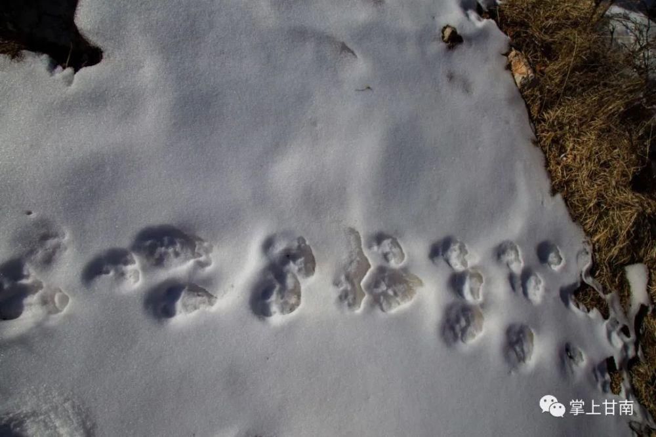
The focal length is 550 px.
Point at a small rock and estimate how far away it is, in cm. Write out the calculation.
Pixel: (521, 70)
Edge pixels: (512, 49), (529, 87)
Apparent span = sqrt((529 - 512)**2 + (87 - 49)**2) = 42 px
Physical span ~ 9.0 cm
Depth = focal length * physical span / apparent span = 550 * 9.0 / 42 = 117.9 cm
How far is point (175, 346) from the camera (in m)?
0.95
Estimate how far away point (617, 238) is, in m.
1.20
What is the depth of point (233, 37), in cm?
106.5
